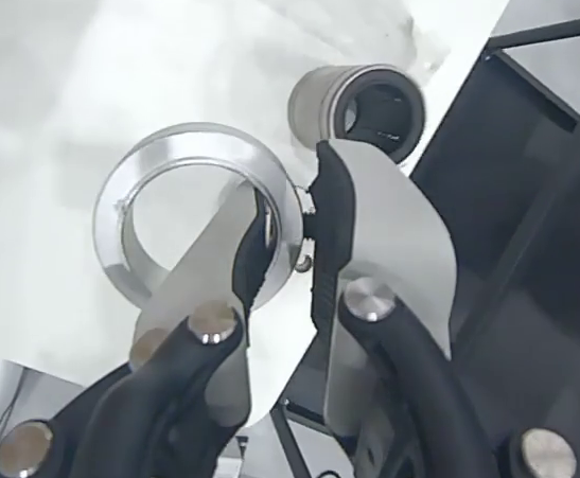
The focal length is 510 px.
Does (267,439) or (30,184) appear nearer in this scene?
(30,184)

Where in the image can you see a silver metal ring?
(115, 226)

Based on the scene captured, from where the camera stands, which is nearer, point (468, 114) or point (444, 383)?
point (444, 383)

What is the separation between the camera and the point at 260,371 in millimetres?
336

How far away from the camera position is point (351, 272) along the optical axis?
9.8 cm

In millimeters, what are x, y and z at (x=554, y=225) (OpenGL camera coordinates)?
(324, 15, -613)

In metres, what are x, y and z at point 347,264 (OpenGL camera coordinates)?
(0.011, -0.005, -0.099)

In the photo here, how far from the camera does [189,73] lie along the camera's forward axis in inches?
10.67

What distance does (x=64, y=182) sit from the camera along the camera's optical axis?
0.273m

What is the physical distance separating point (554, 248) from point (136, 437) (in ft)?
2.140

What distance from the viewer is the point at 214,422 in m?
0.091

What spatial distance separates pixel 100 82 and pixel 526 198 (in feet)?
3.179

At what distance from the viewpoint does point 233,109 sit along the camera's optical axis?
11.13 inches

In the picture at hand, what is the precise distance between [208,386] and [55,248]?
229mm

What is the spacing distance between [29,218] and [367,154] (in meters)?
0.222

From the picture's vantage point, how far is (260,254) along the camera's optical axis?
0.118 m

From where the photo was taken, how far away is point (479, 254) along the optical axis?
1.032 m

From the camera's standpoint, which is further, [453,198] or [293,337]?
[453,198]
